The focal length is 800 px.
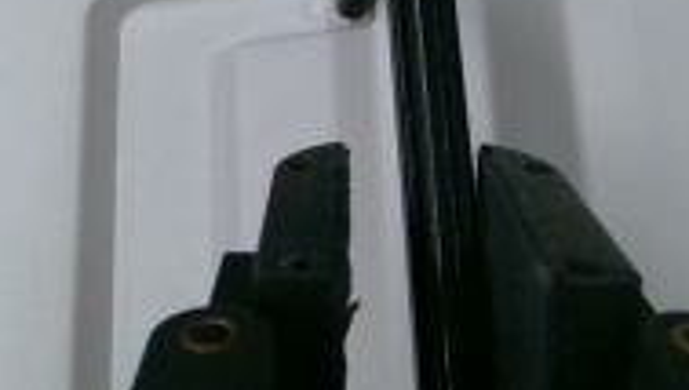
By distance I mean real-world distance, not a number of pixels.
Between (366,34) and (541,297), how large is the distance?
85 mm

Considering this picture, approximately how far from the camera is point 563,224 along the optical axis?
8.0cm

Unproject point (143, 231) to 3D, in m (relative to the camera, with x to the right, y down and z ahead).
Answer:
(-0.039, 0.007, 0.153)

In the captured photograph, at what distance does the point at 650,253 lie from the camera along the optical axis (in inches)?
4.79

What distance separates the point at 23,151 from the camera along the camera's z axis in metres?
0.156

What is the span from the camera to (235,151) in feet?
0.490

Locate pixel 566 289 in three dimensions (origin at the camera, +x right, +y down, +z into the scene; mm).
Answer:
(20, 8, 71)

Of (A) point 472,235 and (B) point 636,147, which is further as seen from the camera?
(B) point 636,147

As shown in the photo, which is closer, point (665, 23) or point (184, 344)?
point (184, 344)

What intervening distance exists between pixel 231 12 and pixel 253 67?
1.4 cm

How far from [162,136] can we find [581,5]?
84 mm

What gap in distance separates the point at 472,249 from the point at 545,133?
0.191ft

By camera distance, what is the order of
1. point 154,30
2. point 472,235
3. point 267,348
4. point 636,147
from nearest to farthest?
point 267,348 → point 472,235 → point 636,147 → point 154,30

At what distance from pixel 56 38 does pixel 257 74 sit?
1.72 inches

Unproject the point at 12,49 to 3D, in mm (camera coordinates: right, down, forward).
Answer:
(-69, -30, 162)

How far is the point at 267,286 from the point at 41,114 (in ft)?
0.334

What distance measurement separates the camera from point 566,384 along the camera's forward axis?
2.93 inches

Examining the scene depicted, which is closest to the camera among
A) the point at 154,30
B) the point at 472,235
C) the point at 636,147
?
the point at 472,235

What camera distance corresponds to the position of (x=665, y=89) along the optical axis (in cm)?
13.8

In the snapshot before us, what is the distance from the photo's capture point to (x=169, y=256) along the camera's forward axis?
0.486ft

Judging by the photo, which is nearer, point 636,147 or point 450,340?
point 450,340

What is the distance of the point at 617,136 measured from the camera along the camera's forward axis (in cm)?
13.8

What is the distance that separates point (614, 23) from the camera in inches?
5.62
